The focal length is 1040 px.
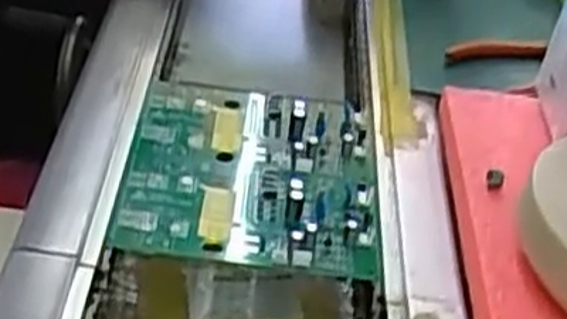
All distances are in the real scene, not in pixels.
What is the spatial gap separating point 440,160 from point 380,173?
0.040 meters

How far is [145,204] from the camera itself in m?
0.622

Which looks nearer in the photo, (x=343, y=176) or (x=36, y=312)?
(x=36, y=312)

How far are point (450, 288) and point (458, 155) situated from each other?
0.095m

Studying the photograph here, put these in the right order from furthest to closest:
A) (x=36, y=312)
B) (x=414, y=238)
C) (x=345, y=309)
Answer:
(x=345, y=309) → (x=414, y=238) → (x=36, y=312)

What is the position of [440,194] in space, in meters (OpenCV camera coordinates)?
(0.096, 0.022, 0.643)

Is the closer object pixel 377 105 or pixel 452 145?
pixel 452 145

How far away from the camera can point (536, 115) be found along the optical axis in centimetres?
68.5

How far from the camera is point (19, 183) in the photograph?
93.1 centimetres

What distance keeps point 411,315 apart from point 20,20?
440 mm

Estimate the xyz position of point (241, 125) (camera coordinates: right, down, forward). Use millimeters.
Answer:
(-28, -23, 701)

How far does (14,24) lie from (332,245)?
37.7cm

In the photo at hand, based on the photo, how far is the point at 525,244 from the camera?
0.568 m

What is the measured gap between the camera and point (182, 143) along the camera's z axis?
680 mm

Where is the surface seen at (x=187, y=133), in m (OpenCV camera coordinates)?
(-0.063, -0.017, 0.686)

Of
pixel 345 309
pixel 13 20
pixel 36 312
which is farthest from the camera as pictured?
pixel 13 20

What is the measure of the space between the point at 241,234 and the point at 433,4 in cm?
39.8

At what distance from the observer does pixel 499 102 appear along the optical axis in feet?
2.277

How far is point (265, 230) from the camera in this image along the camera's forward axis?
620 mm

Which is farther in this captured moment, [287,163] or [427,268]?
[287,163]

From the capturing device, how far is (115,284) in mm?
678

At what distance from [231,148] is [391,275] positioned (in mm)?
147

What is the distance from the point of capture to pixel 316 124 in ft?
2.289
